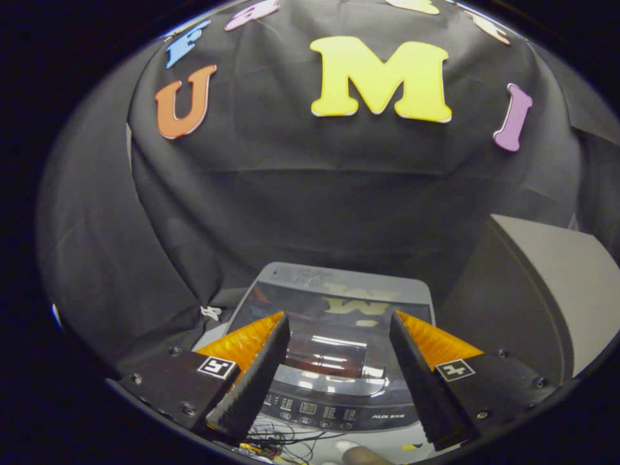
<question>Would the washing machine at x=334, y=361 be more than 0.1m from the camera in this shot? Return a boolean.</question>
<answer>true</answer>
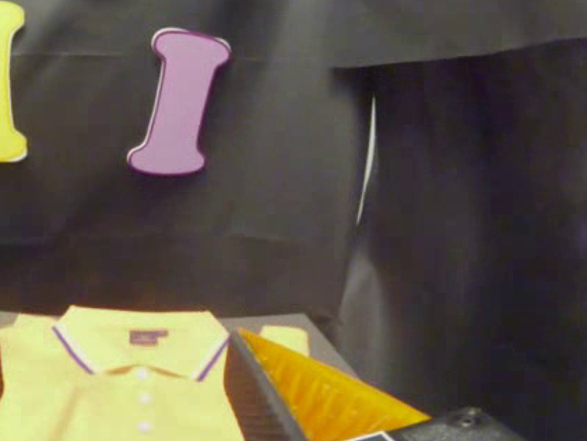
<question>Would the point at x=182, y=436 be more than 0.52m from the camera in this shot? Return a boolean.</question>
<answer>false</answer>
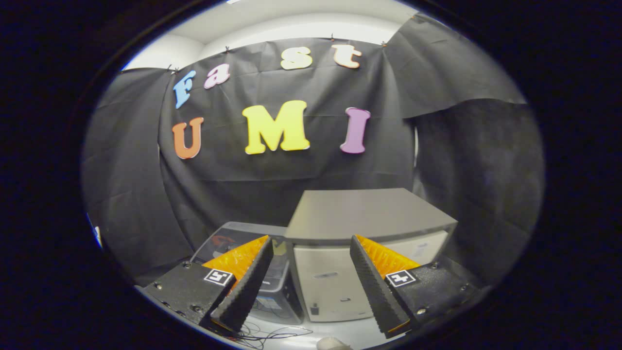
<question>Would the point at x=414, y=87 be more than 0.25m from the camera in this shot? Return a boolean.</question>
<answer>true</answer>
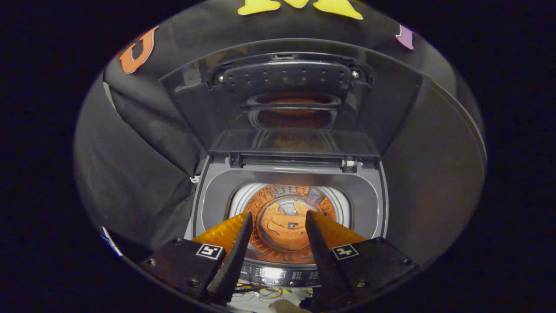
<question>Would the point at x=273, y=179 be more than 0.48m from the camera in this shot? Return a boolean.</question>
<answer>false</answer>
